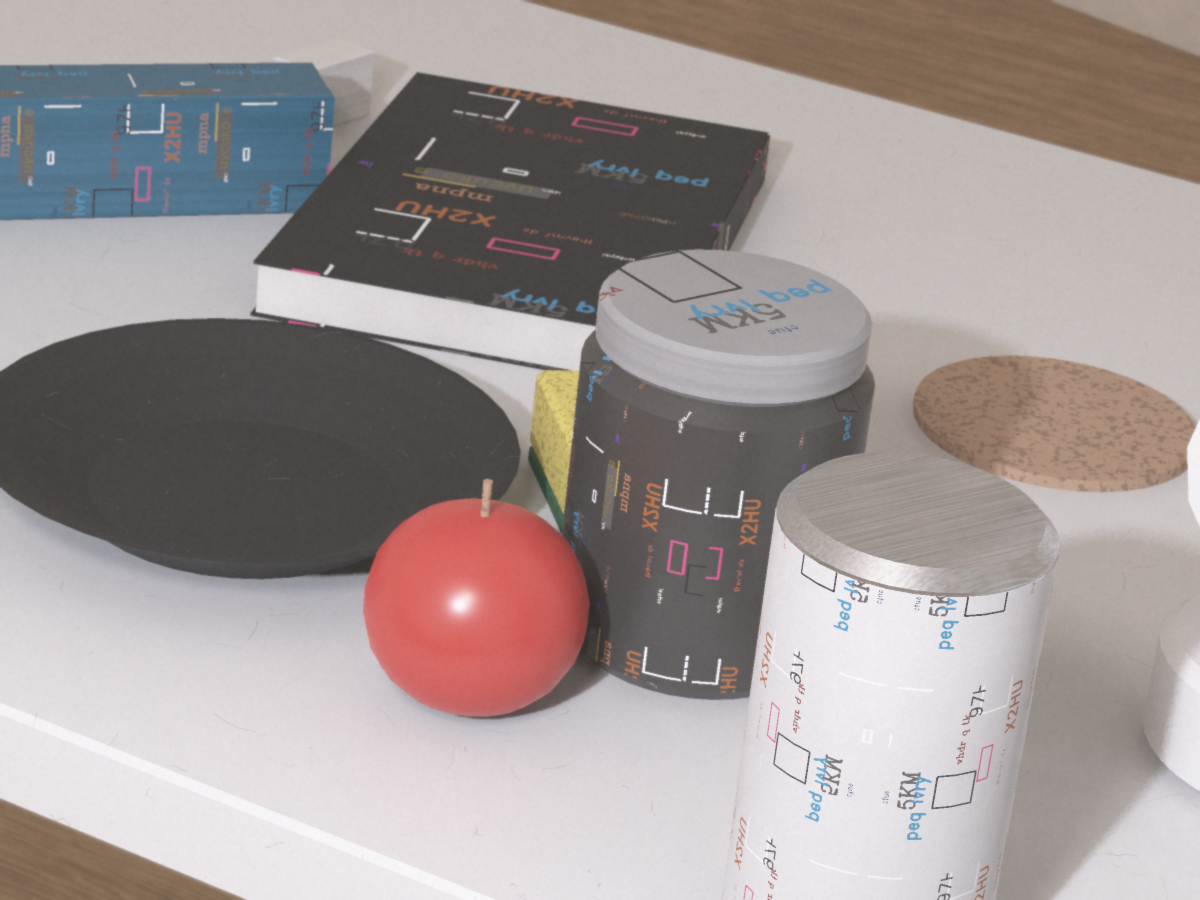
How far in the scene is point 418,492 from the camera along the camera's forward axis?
0.987 m

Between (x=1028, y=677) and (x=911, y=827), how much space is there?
44 millimetres

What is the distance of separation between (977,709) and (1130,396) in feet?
1.275

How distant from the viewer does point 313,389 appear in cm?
103.4

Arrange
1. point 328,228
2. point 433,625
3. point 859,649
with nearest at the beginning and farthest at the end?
point 859,649 < point 433,625 < point 328,228

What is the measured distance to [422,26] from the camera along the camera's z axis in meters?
1.395

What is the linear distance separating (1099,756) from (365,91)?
500mm

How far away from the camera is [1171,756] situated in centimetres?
88.9

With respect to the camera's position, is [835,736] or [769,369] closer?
[835,736]

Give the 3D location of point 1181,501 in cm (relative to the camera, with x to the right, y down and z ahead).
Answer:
(18.8, 1.7, 105.1)

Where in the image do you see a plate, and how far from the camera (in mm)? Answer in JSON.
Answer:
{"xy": [244, 442], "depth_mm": 1012}

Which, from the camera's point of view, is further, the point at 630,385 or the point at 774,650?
the point at 630,385

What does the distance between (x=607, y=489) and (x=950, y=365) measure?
26.4cm

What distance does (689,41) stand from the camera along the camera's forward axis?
413.7cm

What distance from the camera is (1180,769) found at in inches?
34.87

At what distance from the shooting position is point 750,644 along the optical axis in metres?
0.894

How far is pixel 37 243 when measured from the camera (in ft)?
3.756

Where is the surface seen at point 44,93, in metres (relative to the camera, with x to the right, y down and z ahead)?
(-0.196, -0.126, 1.148)

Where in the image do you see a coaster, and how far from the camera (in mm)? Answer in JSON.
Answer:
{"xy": [1054, 423], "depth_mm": 1085}
